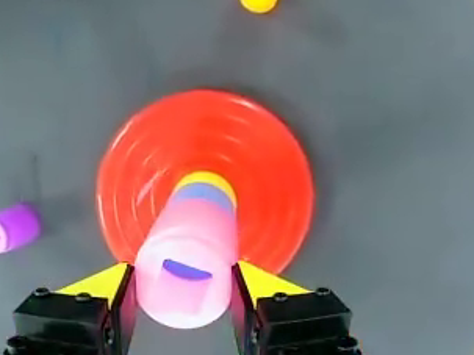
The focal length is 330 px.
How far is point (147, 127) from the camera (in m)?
0.251
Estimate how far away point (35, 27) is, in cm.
27.5
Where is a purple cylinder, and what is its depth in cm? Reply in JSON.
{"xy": [13, 227], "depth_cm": 23.5}
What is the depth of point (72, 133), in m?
0.274
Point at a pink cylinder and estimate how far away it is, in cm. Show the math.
Position in the image: (186, 258)
Edge pixels: (138, 254), (230, 270)
Apparent size = √((230 - 138)² + (270 - 254)²) = 93 px
Real size ≈ 3.7 cm
Distance from the camera = focal length × real size / apparent size = 330 × 3.7 / 93 = 13.1 cm
